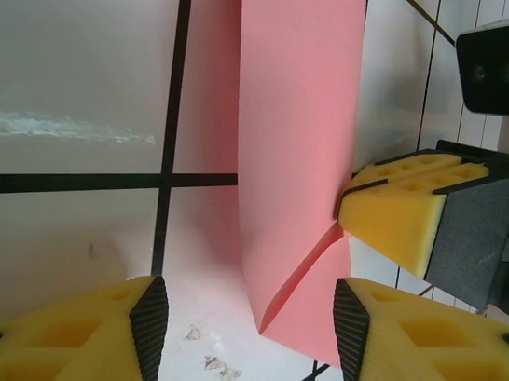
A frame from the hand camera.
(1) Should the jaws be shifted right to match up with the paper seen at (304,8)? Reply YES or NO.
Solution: YES
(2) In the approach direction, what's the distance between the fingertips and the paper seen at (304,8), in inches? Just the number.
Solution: 2.7
